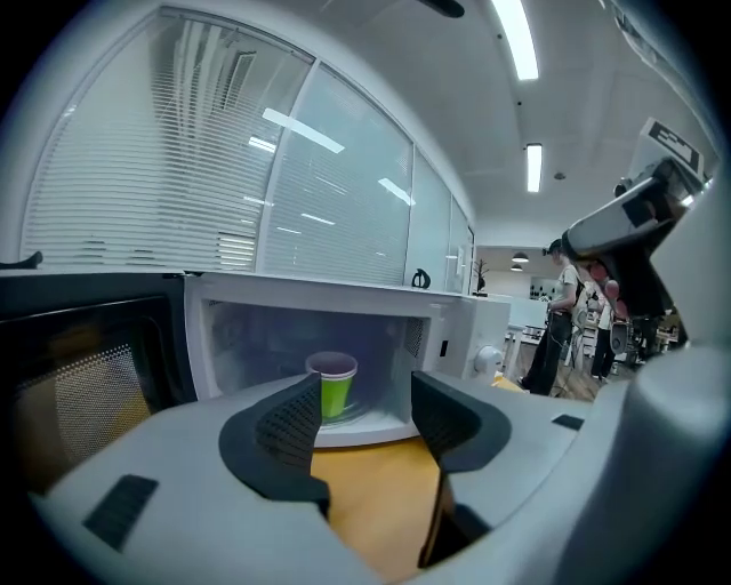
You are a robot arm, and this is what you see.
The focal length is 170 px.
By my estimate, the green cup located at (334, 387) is 9 inches from the camera.
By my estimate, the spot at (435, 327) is 9 inches from the camera.
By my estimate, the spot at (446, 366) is 9 inches from the camera.
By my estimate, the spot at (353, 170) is 38 inches from the camera.
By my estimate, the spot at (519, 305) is 62 inches from the camera.
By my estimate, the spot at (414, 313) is 9 inches from the camera.
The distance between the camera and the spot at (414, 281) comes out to 61 inches.
